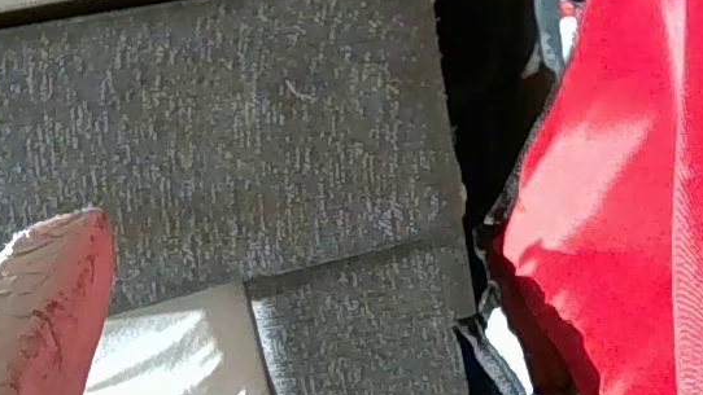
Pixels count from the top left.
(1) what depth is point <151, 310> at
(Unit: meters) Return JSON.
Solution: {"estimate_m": 0.803}
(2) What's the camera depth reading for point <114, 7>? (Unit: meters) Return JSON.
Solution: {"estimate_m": 0.756}
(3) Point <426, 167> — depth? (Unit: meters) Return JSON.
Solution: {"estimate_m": 0.759}
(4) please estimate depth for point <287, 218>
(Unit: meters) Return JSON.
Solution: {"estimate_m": 0.759}
